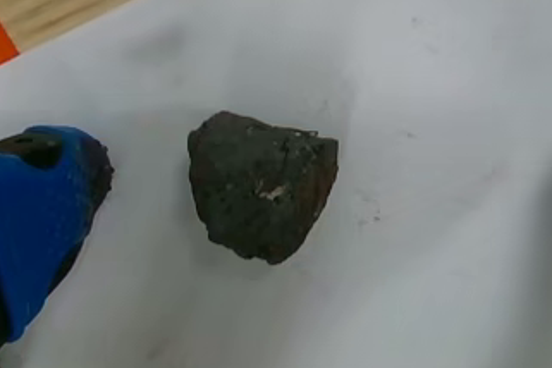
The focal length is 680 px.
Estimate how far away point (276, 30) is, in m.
0.119
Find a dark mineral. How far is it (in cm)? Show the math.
Location: (262, 179)
Edges: (190, 174), (324, 206)
Apparent size = √((324 - 190)² + (206 - 174)²) = 138 px
True size ≈ 2.3 cm
Depth = focal length × true size / apparent size = 680 × 2.3 / 138 = 11.3 cm
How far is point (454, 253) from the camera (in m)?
0.140
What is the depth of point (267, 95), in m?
0.122
